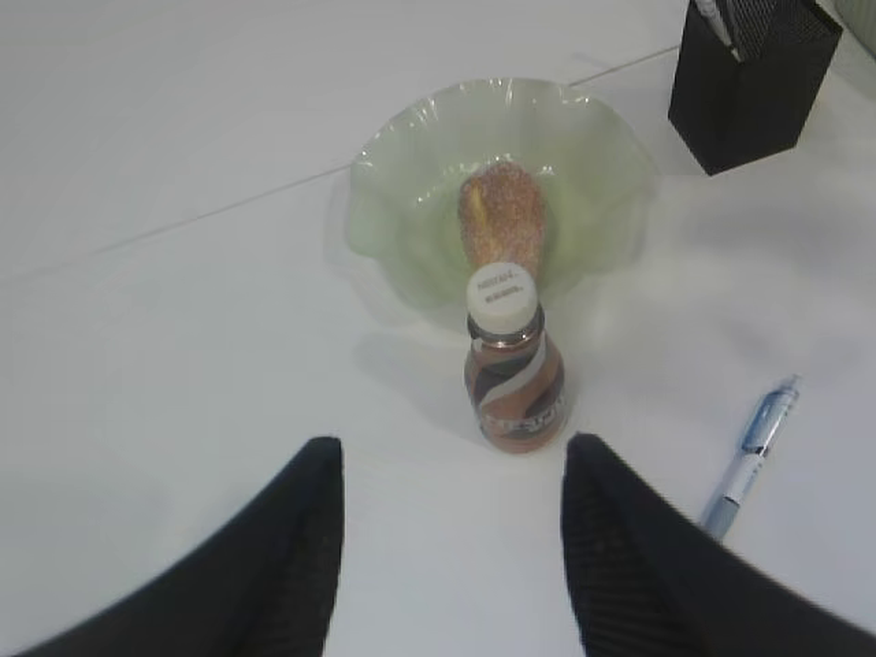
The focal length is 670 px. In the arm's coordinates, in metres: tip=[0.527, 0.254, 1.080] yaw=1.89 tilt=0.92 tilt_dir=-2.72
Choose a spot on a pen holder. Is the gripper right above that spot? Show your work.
Pen holder: pixel (737, 112)
Going straight down, the gripper lands at: (520, 647)
Error right in the picture: about 0.168 m
Error up in the picture: about 0.323 m
Picture right, in the arm's axes = (cos(yaw), sin(yaw)) = (cos(1.89), sin(1.89)) = (-0.314, 0.949)
Picture up, in the arm's axes = (-sin(yaw), cos(yaw)) = (-0.949, -0.314)
Move = error right * picture right + error up * picture up = 0.168 * (-0.314, 0.949) + 0.323 * (-0.949, -0.314) = (-0.359, 0.058) m
Target = tip + move = (0.527, 0.254) + (-0.359, 0.058) = (0.168, 0.312) m
Length of the move = sqrt((-0.359)^2 + 0.058^2) = 0.364 m
Lined up (within 0.02 m)? 0.364 >= 0.02, so no
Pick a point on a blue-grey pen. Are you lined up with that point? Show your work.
Blue-grey pen: pixel (761, 434)
Going straight down, the gripper lands at: (520, 647)
Error right in the picture: about 0.150 m
Error up in the picture: about 0.113 m
Picture right, in the arm's axes = (cos(yaw), sin(yaw)) = (cos(1.89), sin(1.89)) = (-0.314, 0.949)
Picture up, in the arm's axes = (-sin(yaw), cos(yaw)) = (-0.949, -0.314)
Move = error right * picture right + error up * picture up = 0.150 * (-0.314, 0.949) + 0.113 * (-0.949, -0.314) = (-0.154, 0.107) m
Target = tip + move = (0.527, 0.254) + (-0.154, 0.107) = (0.373, 0.361) m
Length of the move = sqrt((-0.154)^2 + 0.107^2) = 0.188 m
Lined up (within 0.02 m)? 0.188 >= 0.02, so no
